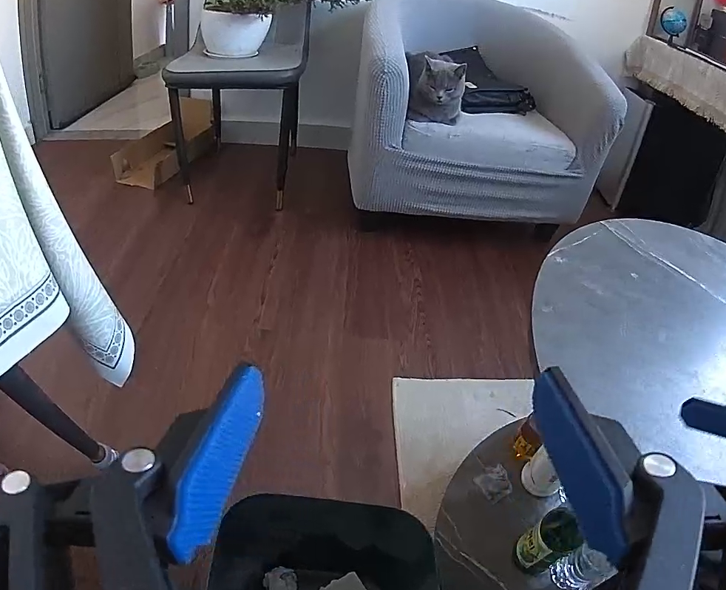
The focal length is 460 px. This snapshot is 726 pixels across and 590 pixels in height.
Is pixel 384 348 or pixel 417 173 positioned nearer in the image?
pixel 384 348

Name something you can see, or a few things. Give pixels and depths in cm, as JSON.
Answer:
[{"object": "round grey table", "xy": [695, 325], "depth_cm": 33.3}, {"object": "grey armchair", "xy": [473, 118], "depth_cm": 111.2}, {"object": "small crumpled wrapper", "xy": [492, 484], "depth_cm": 61.3}]

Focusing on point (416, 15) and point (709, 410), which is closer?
point (709, 410)

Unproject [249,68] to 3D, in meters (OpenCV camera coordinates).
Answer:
(-0.319, -0.608, 1.100)

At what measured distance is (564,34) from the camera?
115.1 cm

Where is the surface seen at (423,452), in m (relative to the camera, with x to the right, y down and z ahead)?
(0.106, 0.291, 0.794)

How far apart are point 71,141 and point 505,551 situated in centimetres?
216.1

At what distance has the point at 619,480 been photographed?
71mm

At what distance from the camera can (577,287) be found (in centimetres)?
36.0

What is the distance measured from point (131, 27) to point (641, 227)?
275.9 cm

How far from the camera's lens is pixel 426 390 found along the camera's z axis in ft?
2.968

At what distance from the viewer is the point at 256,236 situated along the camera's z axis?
4.086ft

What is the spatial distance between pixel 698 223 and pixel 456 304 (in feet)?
4.307

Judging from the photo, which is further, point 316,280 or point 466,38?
point 466,38

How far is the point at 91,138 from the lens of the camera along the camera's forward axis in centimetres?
169.5

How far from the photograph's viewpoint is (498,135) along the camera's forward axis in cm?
104.6

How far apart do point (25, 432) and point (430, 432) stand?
816 millimetres

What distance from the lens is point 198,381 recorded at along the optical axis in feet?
2.848
